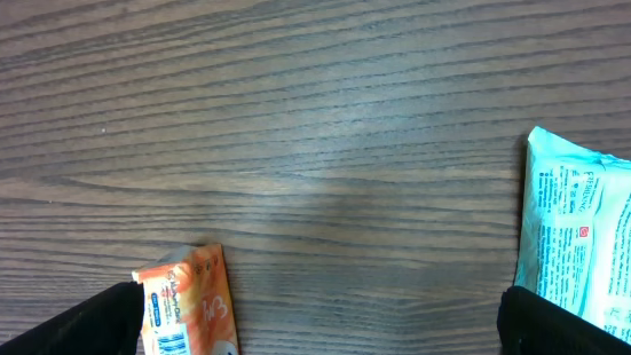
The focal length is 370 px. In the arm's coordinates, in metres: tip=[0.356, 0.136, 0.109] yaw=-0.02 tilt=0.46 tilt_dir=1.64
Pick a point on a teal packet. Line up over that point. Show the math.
Teal packet: pixel (607, 250)
Where the gripper would land: (332, 235)
Gap right in the image ≈ 0.133 m
Gap up in the image ≈ -0.001 m
Image right, in the arm's axes = (cos(yaw), sin(yaw)) = (cos(-0.02), sin(-0.02)) = (1.000, -0.020)
Image up, in the arm's axes = (-sin(yaw), cos(yaw)) = (0.020, 1.000)
Move = gap right * image right + gap up * image up = 0.133 * (1.000, -0.020) + (-0.001) * (0.020, 1.000) = (0.133, -0.004) m
New position = tip + move = (0.356, 0.136) + (0.133, -0.004) = (0.489, 0.132) m
Length of the move = sqrt(0.133^2 + (-0.004)^2) = 0.133 m
Lined up to begin with (within 0.02 m)? 0.133 >= 0.02, so no
